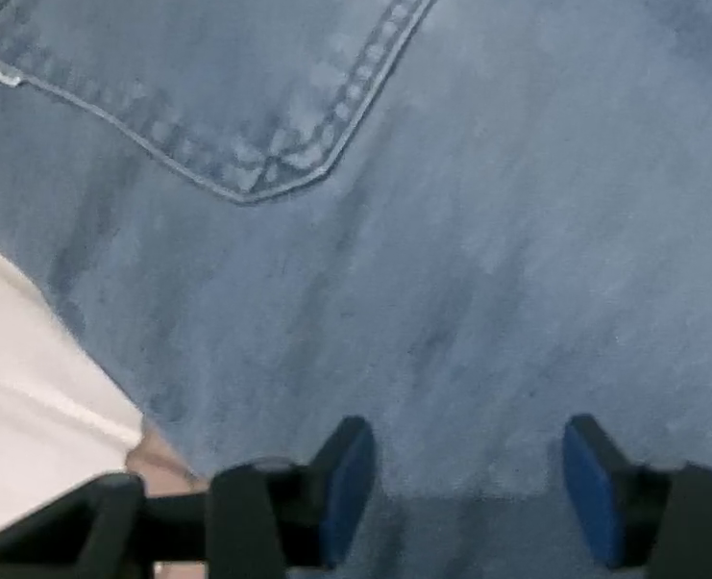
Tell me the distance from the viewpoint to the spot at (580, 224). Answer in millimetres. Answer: 181 mm
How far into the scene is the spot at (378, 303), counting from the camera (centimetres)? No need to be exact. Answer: 20 cm
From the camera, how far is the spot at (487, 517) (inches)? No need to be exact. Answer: 7 in
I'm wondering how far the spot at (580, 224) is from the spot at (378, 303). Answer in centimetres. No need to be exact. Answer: 6 cm
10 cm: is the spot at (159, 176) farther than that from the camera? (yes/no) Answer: yes
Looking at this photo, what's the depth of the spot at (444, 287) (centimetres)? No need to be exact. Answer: 19 cm
